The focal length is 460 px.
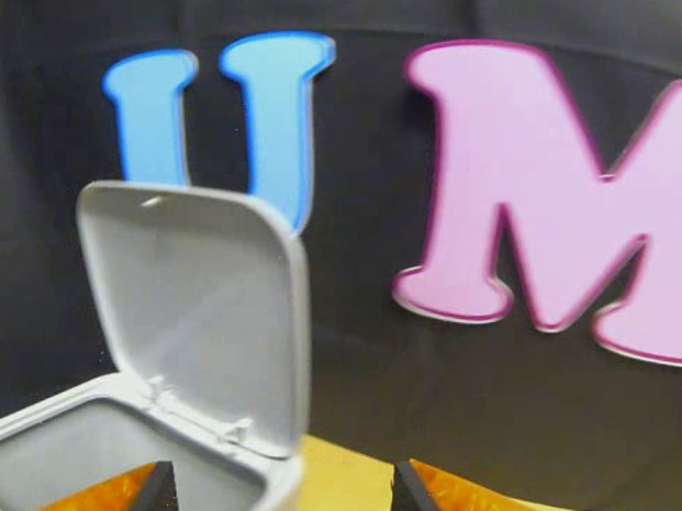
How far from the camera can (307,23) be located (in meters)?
0.40

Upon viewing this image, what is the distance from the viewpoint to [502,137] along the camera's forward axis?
365mm

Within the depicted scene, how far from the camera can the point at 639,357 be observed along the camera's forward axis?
1.202 ft

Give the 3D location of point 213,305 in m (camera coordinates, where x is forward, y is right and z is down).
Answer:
(0.240, -0.071, 0.032)

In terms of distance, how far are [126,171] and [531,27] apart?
19.95 inches

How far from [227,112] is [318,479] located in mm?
556

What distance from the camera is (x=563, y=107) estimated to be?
334mm

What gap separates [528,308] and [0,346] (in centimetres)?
78.6

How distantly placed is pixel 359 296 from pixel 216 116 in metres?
0.28

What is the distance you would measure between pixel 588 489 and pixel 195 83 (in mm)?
742

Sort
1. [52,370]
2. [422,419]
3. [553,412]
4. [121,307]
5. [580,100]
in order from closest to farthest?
[121,307], [580,100], [553,412], [422,419], [52,370]

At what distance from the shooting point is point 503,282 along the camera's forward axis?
40.9 cm

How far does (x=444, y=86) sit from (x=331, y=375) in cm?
39.7

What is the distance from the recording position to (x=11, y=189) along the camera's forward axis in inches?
20.99

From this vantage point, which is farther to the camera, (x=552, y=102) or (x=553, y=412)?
(x=553, y=412)

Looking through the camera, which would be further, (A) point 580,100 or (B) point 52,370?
(B) point 52,370

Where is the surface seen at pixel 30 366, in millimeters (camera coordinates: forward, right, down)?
(612, -534, 213)

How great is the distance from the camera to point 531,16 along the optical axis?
319 millimetres

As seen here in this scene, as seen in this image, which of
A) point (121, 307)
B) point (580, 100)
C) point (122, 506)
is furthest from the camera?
point (580, 100)

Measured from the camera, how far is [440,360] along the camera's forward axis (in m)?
0.47

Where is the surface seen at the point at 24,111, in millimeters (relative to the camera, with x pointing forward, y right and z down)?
(551, -494, -280)

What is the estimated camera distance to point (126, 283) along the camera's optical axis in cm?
27.3

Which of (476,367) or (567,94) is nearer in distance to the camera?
(567,94)
